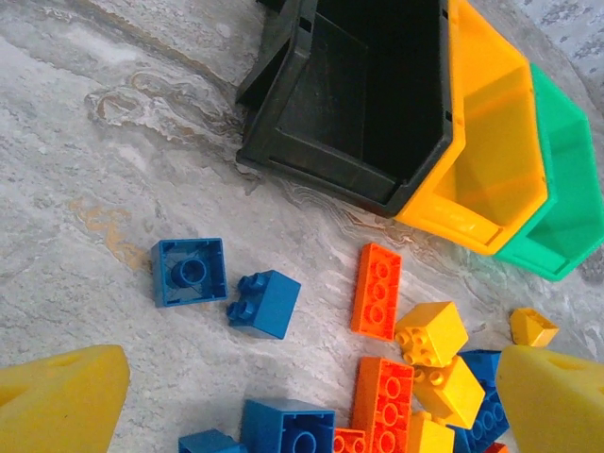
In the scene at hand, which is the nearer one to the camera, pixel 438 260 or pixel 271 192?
pixel 271 192

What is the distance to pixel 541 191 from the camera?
0.964ft

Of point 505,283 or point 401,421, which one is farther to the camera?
point 505,283

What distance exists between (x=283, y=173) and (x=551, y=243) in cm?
32.6

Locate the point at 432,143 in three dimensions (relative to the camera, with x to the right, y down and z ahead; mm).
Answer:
(81, -53, 236)

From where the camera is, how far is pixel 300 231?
0.819 ft

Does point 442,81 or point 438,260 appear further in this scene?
point 438,260

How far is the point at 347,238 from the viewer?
0.893 feet

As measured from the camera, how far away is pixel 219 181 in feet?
0.736

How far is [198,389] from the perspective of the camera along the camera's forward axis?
0.192 metres

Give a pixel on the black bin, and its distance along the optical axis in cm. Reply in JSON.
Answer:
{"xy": [377, 94], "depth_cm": 30.1}

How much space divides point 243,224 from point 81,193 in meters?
0.087

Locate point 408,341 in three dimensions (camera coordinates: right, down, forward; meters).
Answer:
(0.074, 0.083, 0.268)

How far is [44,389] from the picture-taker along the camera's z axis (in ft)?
0.220

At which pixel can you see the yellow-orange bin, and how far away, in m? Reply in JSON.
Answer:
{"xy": [491, 160], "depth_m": 0.337}

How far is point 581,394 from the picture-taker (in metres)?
0.065

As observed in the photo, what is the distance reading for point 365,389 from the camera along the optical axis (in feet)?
0.776

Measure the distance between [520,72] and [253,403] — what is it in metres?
0.351

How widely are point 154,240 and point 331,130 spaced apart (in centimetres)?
15.6
